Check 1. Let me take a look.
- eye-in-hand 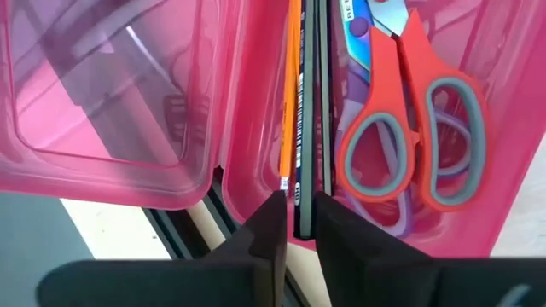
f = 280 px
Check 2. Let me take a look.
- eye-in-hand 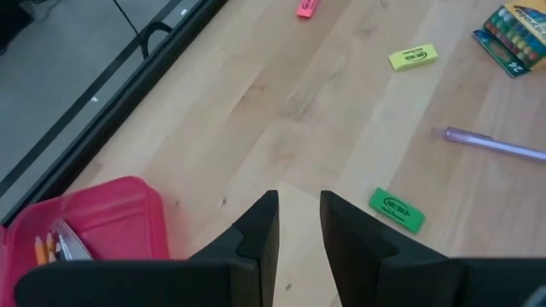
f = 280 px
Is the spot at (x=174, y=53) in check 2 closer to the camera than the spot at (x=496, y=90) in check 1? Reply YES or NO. NO.
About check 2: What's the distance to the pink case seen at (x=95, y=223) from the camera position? 28.7 cm.
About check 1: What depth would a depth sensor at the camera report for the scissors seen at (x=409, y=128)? 13.9 cm.
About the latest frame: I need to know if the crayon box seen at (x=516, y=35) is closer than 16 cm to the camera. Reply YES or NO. NO.
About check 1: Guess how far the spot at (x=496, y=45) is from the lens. 13.9 cm.
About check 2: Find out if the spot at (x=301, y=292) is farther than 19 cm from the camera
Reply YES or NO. YES.
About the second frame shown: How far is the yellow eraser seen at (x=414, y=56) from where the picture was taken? 31.1 cm.
